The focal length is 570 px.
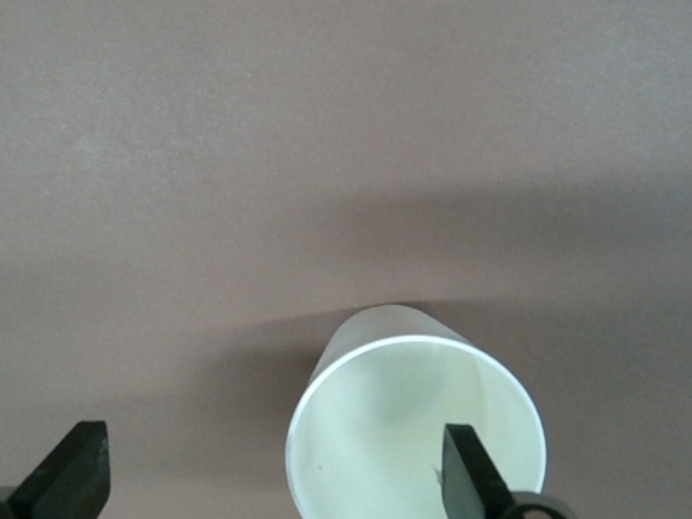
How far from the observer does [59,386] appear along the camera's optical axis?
0.818ft

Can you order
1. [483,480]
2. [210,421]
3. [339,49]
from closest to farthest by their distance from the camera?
1. [483,480]
2. [339,49]
3. [210,421]

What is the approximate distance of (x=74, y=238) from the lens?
0.786ft

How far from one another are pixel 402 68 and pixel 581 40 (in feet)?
0.242

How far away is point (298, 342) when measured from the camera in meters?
0.250

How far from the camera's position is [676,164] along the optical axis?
0.244 meters

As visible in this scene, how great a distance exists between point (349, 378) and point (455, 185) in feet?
0.312

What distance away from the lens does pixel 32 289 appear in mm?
242

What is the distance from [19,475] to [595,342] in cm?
26.7

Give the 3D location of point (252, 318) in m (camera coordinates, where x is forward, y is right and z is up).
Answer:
(0.248, -0.041, -0.026)

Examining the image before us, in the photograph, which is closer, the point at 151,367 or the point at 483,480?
the point at 483,480

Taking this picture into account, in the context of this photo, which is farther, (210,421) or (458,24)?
(210,421)

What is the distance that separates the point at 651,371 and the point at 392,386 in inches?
4.47

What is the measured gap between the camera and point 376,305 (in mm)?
248

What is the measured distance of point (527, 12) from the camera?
23.2 centimetres

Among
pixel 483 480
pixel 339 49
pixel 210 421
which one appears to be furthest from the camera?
pixel 210 421

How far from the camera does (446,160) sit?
0.788 feet

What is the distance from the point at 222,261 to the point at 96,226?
0.186ft

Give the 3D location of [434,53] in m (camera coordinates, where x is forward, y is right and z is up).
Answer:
(0.233, 0.036, 0.085)

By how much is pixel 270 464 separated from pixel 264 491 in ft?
0.045

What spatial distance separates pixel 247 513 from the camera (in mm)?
261

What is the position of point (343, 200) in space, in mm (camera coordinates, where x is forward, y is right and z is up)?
(241, -1, 25)

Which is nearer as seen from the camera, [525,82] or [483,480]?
[483,480]
